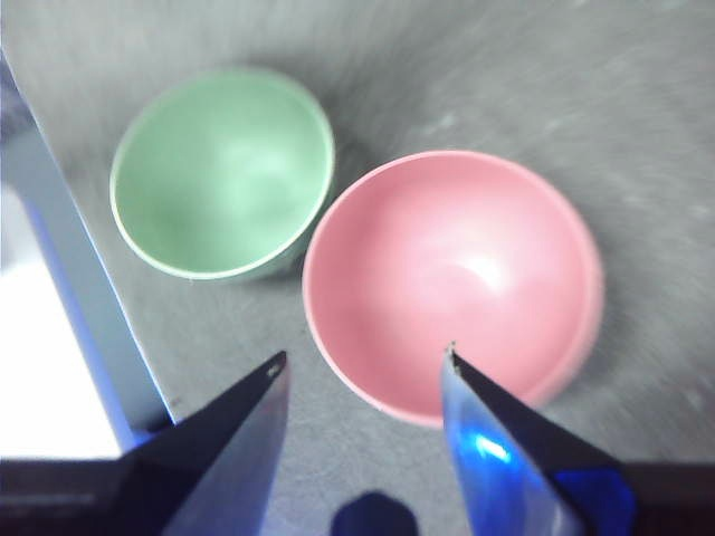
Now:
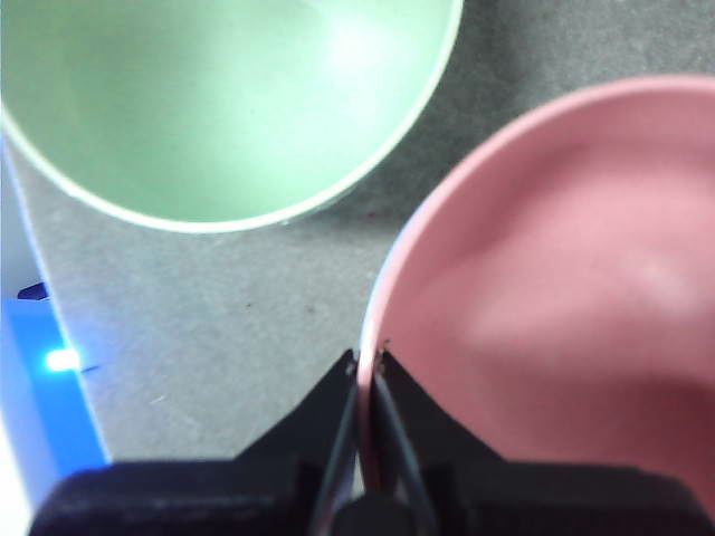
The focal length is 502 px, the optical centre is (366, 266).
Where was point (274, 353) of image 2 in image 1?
hidden
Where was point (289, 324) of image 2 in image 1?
[292, 342]
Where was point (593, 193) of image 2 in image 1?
[420, 216]
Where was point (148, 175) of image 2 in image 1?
[202, 264]
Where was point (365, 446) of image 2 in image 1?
on the gripper
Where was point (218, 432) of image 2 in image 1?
hidden
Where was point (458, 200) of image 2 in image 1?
[342, 222]
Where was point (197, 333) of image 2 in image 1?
[238, 361]
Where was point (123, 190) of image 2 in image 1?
[193, 266]
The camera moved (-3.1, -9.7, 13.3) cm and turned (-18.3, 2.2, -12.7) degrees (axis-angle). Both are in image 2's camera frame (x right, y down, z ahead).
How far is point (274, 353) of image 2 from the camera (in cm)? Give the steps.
Match in image 1: hidden, so can't triangulate
Estimated depth ~ 21.5 cm
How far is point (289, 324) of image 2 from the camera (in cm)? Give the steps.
Match in image 1: (292, 342)
Lens distortion: small
Without the rotation = (292, 342) rotated by (18.3, -2.2, 12.7) degrees = (274, 161)
Shift in y = 161 - 324 = -163 px
Pixels from centre = 161 - 266 = -105 px
Depth = (focal length * move down - pixels from centre * move ahead) / shift = (502 * (-9.7) - (-105) * 13.3) / (-163) = (-4869.4 - (-1396.5)) / (-163) = -3472.9 / (-163) = 21.3 cm
